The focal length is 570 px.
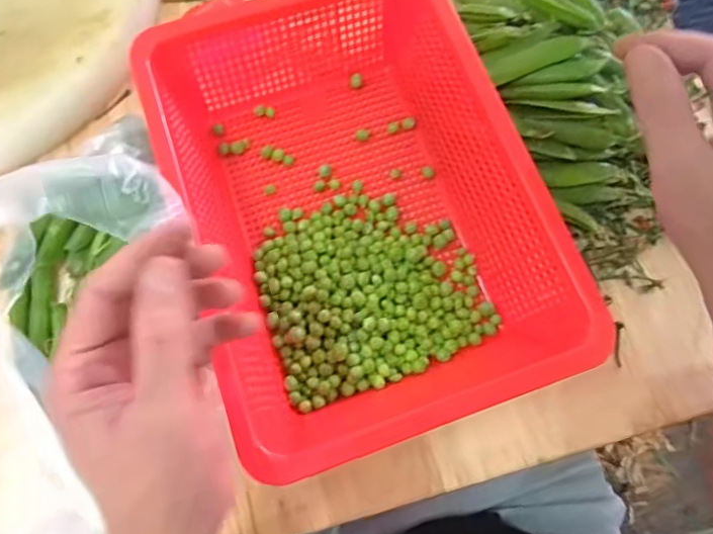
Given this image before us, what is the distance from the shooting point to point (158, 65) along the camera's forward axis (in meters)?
0.371

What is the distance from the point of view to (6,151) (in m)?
0.407

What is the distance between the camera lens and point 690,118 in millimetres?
282

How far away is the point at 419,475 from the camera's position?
0.387 meters

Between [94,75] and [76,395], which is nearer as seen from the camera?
[76,395]

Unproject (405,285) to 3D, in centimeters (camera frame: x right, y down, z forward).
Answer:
(3.3, 1.2, 39.7)

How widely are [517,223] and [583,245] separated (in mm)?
82

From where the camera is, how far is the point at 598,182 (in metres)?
0.421

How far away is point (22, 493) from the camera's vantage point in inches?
13.06

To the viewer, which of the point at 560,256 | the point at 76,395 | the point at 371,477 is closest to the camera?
the point at 76,395

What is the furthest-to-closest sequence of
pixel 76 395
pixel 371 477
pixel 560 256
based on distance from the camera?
pixel 371 477, pixel 560 256, pixel 76 395

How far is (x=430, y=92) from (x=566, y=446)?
0.267 meters

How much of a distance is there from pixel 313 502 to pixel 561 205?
26.6cm

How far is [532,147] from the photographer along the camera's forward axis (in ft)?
1.329

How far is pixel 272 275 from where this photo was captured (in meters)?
0.403

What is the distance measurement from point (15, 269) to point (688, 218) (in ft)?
1.382

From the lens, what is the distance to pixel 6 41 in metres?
0.406

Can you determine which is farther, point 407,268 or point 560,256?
point 407,268

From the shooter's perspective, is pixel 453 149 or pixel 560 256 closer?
pixel 560 256

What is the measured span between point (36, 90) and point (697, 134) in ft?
1.417

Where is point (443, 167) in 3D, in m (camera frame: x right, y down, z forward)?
(0.066, -0.076, 0.428)

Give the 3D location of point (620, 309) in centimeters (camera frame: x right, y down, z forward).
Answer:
(19.0, 3.0, 42.1)
